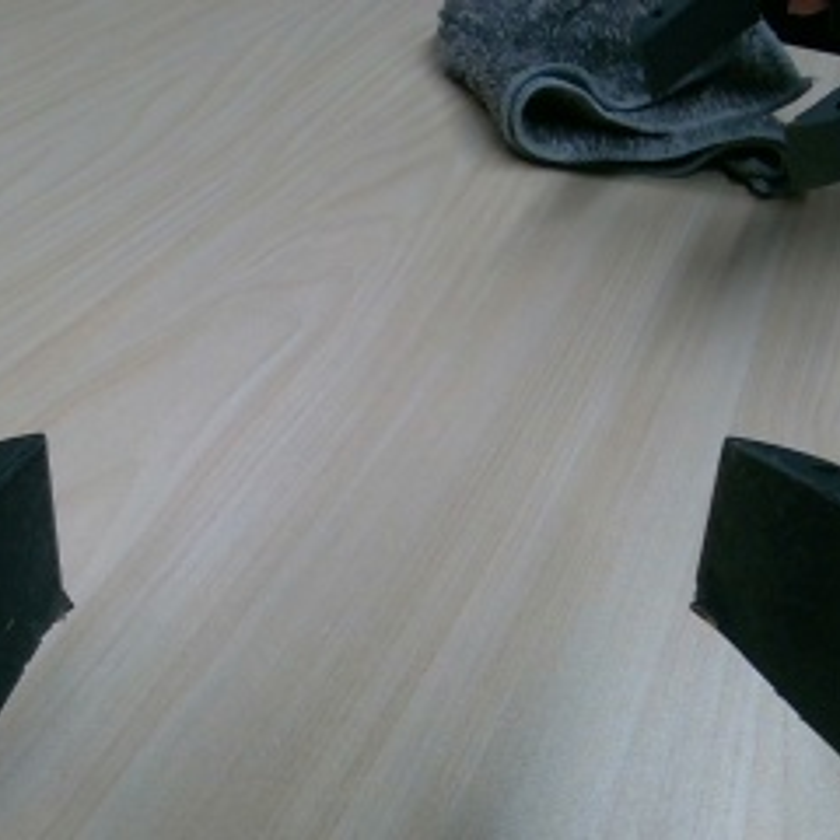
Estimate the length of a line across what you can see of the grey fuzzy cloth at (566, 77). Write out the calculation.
Real size ≈ 14.7 cm
Opposite edges: (442, 59), (777, 108)
Size in pixels = √((777 - 442)² + (108 - 59)²) = 339 px
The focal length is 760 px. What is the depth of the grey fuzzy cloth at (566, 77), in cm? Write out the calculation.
Depth = focal length × real size / size in pixels = 760 × 14.7 / 339 = 33.0 cm
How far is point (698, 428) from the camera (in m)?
0.210
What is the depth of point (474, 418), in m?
0.211
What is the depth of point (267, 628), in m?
0.168
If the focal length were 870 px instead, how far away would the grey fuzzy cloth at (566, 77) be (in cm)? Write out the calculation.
Depth = focal length × real size / size in pixels = 870 × 14.7 / 339 = 37.7 cm
